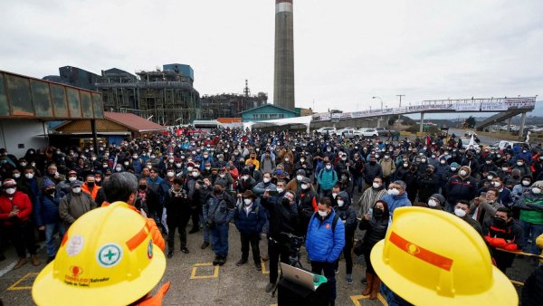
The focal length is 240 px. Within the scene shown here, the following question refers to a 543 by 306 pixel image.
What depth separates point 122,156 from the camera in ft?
35.9

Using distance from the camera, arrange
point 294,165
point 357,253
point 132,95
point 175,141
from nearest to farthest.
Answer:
point 357,253, point 294,165, point 175,141, point 132,95

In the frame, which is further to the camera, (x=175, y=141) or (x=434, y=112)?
(x=434, y=112)

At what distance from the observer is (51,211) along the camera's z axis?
5.16m

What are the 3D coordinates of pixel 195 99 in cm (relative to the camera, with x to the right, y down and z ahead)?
(-1771, -1262, 5550)

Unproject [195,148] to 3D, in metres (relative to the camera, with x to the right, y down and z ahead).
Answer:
(-4.79, -0.26, 14.84)

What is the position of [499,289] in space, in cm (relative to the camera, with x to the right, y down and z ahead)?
(132, 79, 138)

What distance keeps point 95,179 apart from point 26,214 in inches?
61.7

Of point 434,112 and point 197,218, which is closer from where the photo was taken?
point 197,218

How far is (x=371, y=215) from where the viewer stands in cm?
416

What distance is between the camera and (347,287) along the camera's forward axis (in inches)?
175

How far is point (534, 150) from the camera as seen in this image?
12031mm

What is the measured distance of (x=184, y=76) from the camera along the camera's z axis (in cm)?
5238

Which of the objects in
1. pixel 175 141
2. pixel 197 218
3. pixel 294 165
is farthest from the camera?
pixel 175 141

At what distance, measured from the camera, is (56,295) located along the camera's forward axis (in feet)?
4.10

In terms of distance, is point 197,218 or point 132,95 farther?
point 132,95

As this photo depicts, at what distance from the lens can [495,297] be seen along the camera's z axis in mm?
1324

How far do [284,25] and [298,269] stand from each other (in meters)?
60.8

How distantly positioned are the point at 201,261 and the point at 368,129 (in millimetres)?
30662

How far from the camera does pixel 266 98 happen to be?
72062mm

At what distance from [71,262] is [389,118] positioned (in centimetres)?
5207

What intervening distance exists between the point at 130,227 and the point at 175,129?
30257 millimetres

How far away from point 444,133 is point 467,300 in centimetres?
3505
